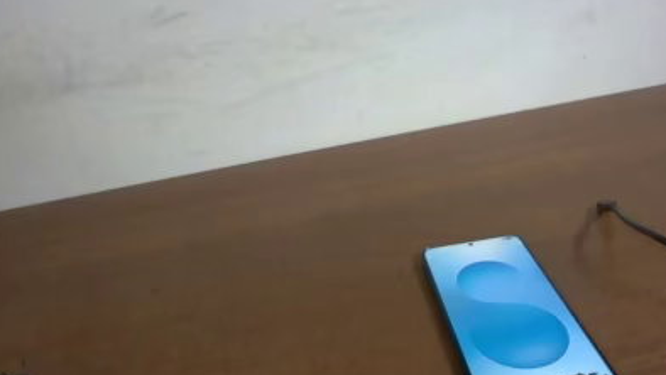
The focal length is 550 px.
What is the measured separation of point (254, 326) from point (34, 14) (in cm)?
38.0

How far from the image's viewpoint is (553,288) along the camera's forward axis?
36.3cm

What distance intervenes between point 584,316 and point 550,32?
0.384 metres

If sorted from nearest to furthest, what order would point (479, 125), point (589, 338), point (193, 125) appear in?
point (589, 338), point (193, 125), point (479, 125)

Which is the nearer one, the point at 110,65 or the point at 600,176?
the point at 600,176

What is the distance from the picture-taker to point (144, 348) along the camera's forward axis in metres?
0.370

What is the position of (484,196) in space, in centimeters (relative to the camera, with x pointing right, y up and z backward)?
(13.5, -0.9, -49.5)

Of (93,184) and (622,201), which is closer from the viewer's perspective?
(622,201)

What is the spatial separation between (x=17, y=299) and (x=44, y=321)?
0.050 meters

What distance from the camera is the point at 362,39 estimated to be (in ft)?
1.937

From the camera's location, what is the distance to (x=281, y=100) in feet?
1.982

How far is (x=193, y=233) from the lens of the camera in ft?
1.645

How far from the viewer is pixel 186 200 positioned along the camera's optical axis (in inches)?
22.33

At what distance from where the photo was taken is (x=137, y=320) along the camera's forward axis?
0.400 m

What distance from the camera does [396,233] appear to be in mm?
460

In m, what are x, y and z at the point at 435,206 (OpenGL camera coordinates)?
(0.090, -0.018, -0.491)

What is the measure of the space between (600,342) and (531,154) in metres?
0.265

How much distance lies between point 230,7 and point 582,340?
17.08 inches

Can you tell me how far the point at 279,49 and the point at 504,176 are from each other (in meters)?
0.261

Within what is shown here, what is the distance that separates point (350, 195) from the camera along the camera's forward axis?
0.530 metres

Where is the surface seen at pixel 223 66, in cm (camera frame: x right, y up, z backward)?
(-11.4, 12.6, -57.6)

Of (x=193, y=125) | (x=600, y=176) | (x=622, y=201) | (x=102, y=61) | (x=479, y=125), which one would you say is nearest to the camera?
(x=622, y=201)

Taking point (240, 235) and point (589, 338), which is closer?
point (589, 338)
